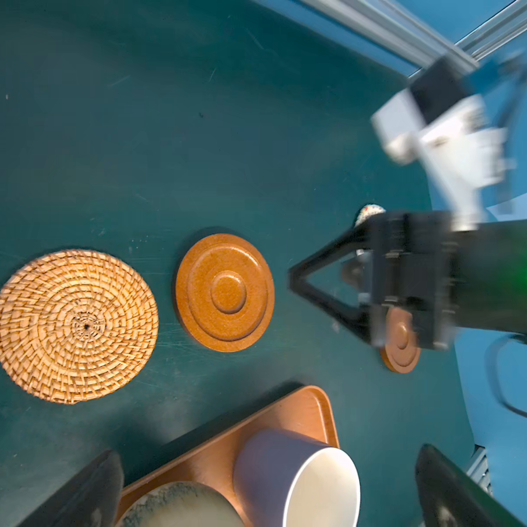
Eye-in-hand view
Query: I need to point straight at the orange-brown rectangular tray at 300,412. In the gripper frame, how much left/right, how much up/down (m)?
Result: 0.041 meters right, then 0.183 meters down
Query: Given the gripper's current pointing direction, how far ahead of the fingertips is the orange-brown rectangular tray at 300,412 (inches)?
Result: 7.2 inches
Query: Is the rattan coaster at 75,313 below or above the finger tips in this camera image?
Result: above
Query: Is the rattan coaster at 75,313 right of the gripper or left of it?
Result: left
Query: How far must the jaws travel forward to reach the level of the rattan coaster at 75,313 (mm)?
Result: 129 millimeters
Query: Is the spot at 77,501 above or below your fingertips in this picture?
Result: below
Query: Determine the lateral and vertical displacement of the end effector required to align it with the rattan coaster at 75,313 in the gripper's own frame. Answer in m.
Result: 0.140 meters left, then 0.026 meters down
